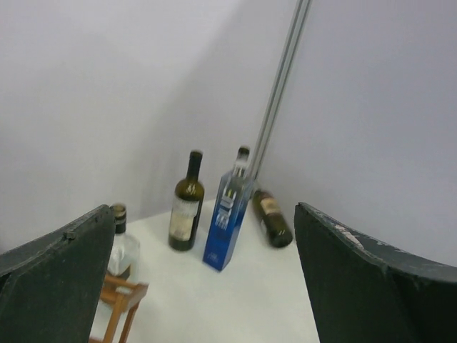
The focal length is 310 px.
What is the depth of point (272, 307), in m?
0.738
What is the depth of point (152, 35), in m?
0.671
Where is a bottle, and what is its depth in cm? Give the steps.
Pixel: (188, 196)
Endpoints: (174, 198), (201, 202)
Size in pixels = √((201 - 174)² + (202 - 198)²) = 27 px
Actual size ≈ 6.8 cm
Depth = focal length × actual size / size in pixels = 310 × 6.8 / 27 = 78.1 cm
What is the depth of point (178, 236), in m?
0.805
